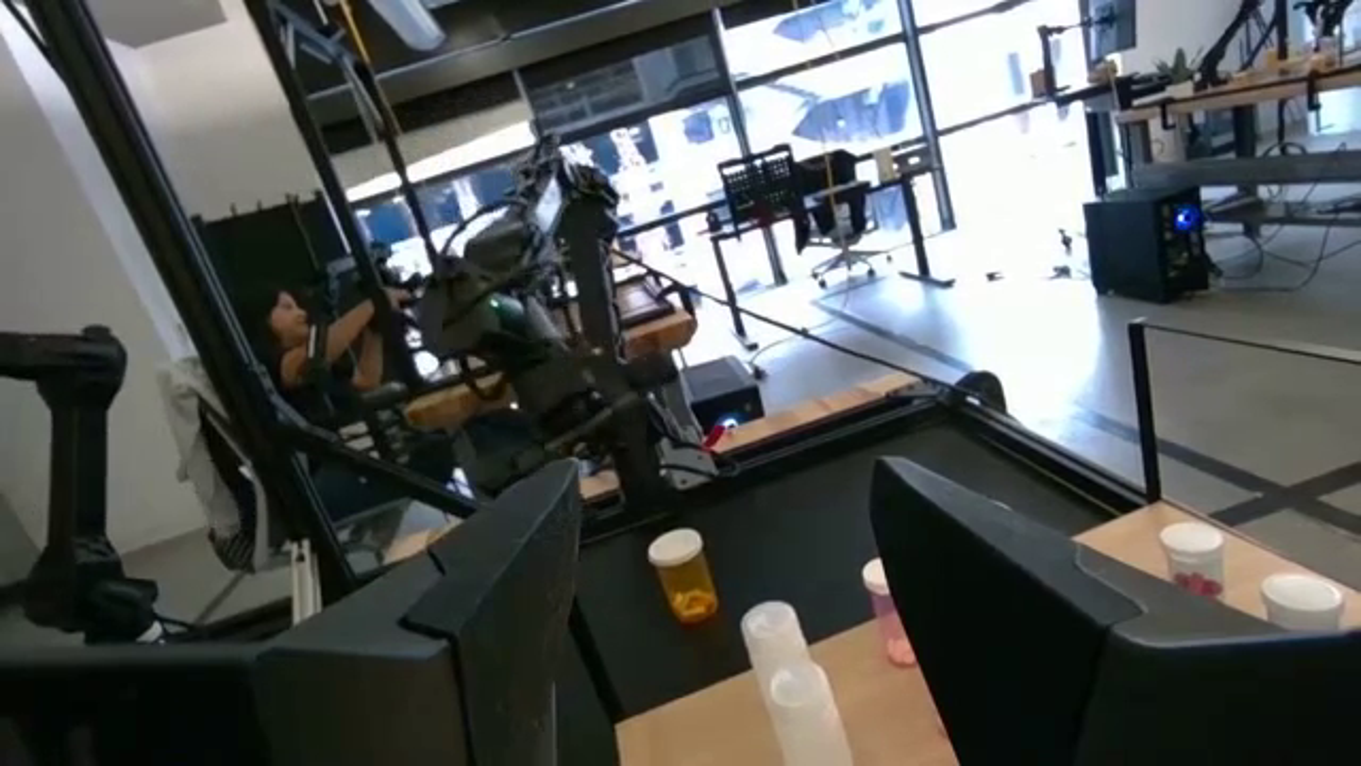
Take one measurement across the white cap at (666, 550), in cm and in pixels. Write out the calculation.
Real size ≈ 4.6 cm
Edge pixels: (648, 557), (701, 539)
Apparent size = √((701 - 648)² + (557 - 539)²) = 56 px
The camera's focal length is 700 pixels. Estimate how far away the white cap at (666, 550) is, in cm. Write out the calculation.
Distance = focal length · real size / apparent size = 700 · 4.6 / 56 = 57.5 cm
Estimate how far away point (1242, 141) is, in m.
2.655
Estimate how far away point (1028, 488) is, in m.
0.618
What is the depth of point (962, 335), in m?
2.976
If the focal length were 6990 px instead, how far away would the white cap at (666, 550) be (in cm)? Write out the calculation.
Distance = focal length · real size / apparent size = 6990 · 4.6 / 56 = 574.2 cm
